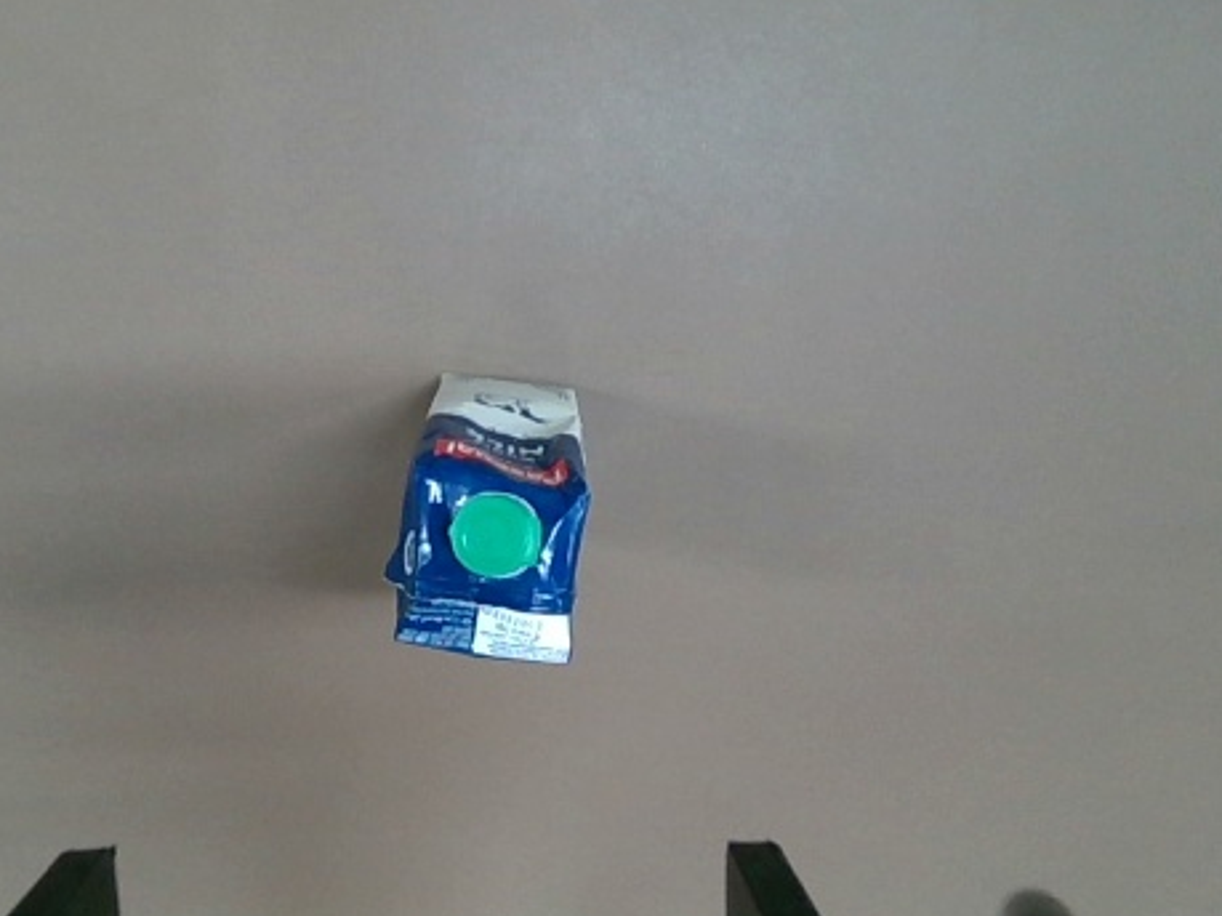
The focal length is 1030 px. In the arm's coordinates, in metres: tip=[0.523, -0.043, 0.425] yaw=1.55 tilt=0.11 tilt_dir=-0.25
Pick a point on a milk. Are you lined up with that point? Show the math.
Milk: at (491, 544)
Spot straight below the gripper: (470, 512)
Gap right in the image ≈ 0.008 m
Gap up in the image ≈ -0.011 m
Image right, in the arm's axes = (cos(yaw), sin(yaw)) = (cos(1.55), sin(1.55)) = (0.021, 1.000)
Image up, in the arm's axes = (-sin(yaw), cos(yaw)) = (-1.000, 0.021)
Move = gap right × image right + gap up × image up = 0.008 × (0.021, 1.000) + (-0.011) × (-1.000, 0.021) = (0.011, 0.008) m
Target = tip + move = (0.523, -0.043) + (0.011, 0.008) = (0.534, -0.035) m
Length of the move = √(0.011² + 0.008²) = 0.014 m
Lined up (within 0.02 m)? 0.014 < 0.02, so yes
